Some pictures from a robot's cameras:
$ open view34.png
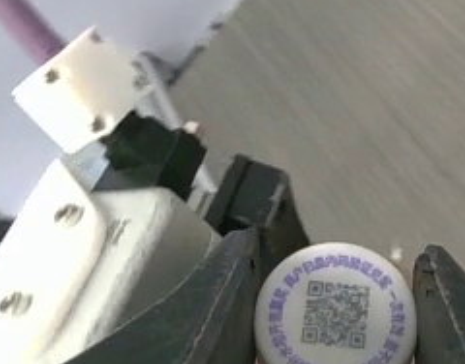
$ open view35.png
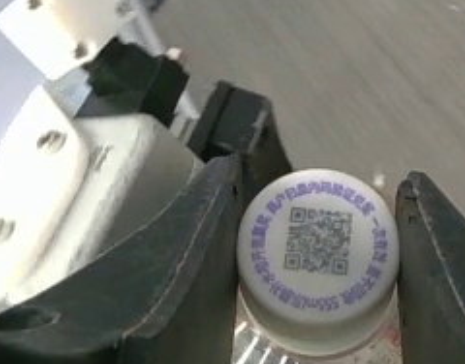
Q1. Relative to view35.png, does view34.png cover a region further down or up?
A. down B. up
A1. B. up

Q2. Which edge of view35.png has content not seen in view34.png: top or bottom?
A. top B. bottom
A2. B. bottom

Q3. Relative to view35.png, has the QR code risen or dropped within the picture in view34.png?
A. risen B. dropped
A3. B. dropped

